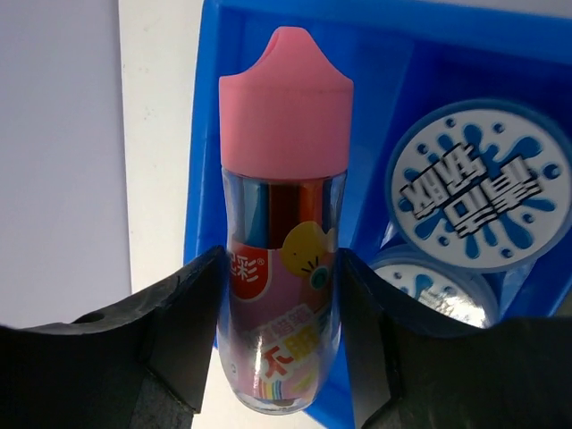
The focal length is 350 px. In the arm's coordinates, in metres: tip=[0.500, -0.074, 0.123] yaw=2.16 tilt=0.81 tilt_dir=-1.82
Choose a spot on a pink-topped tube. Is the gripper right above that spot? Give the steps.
Pink-topped tube: pixel (283, 295)
Going straight down, the gripper lands at: (334, 226)
Gap right in the picture ≈ 0.019 m, after correcting for the viewing angle (in raw pixels, the point is left of the landing spot)
Gap up in the picture ≈ 0.000 m
Picture right, in the arm's axes = (cos(yaw), sin(yaw)) = (cos(2.16), sin(2.16)) = (-0.556, 0.831)
Picture up, in the arm's axes = (-sin(yaw), cos(yaw)) = (-0.831, -0.556)
Move = gap right × picture right + gap up × picture up = 0.019 × (-0.556, 0.831) + 0.000 × (-0.831, -0.556) = (-0.011, 0.016) m
Goal = tip + move = (0.500, -0.074) + (-0.011, 0.016) = (0.489, -0.058) m
Distance to move = √((-0.011)² + 0.016²) = 0.019 m
Lined up (within 0.02 m)? 0.019 < 0.02, so yes
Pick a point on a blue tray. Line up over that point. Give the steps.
Blue tray: pixel (375, 54)
Going straight down, the gripper lands at: (334, 226)
Gap right in the picture ≈ 0.017 m
Gap up in the picture ≈ 0.083 m
Picture right, in the arm's axes = (cos(yaw), sin(yaw)) = (cos(2.16), sin(2.16)) = (-0.556, 0.831)
Picture up, in the arm's axes = (-sin(yaw), cos(yaw)) = (-0.831, -0.556)
Move = gap right × picture right + gap up × picture up = 0.017 × (-0.556, 0.831) + 0.083 × (-0.831, -0.556) = (-0.078, -0.032) m
Goal = tip + move = (0.500, -0.074) + (-0.078, -0.032) = (0.422, -0.106) m
Distance to move = √((-0.078)² + (-0.032)²) = 0.084 m
Lined up already (within 0.02 m)? 0.084 ≥ 0.02, so no
